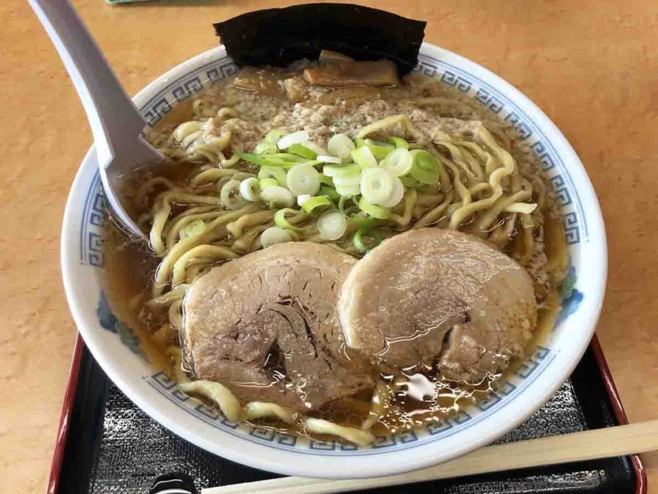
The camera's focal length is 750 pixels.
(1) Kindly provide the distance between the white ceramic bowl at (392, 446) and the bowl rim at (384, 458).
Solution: Roughly 0.4 inches
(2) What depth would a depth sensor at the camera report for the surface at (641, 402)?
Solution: Roughly 13.3 inches
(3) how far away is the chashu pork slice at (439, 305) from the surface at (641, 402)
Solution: Roughly 4.3 inches
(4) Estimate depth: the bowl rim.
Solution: Roughly 10.8 inches
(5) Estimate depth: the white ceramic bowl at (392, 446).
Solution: Roughly 11.2 inches
